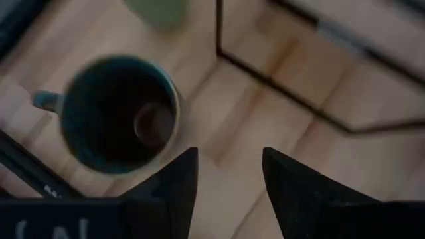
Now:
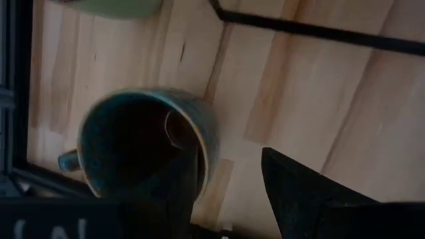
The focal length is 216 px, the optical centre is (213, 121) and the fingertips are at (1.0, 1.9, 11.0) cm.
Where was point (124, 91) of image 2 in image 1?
[136, 55]
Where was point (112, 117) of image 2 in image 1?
[114, 77]
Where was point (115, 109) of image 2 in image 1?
[119, 70]
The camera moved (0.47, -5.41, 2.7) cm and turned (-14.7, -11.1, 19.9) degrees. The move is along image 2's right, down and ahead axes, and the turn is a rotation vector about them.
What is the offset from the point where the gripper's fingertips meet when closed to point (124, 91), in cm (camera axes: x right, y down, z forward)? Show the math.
Same point in image 1: (136, 55)
Lens distortion: small
Without the rotation = (136, 55) rotated by (14.7, 11.1, -19.9) degrees = (147, 21)
Shift in y = 21 - 91 = -70 px
Pixels from centre = 21 - 121 = -100 px
Depth = (focal length * move down - pixels from centre * move ahead) / shift = (216 * (-5.41) - (-100) * 2.7) / (-70) = (-1168.56 - (-270)) / (-70) = -898.56 / (-70) = 12.8 cm
Right of the camera = (x - centre x) * depth / focal length = (124 - 213) * 12.8 / 216 = -5.3 cm
Down from the camera = (y - centre y) * depth / focal length = (91 - 121) * 12.8 / 216 = -1.8 cm
Offset = (right, down, depth) - fingertips = (-5.3, -1.8, 12.8) - (1.0, 1.9, 11.0) = (-6.3, -3.7, 1.8) cm
Is that point where the fingertips would close? no
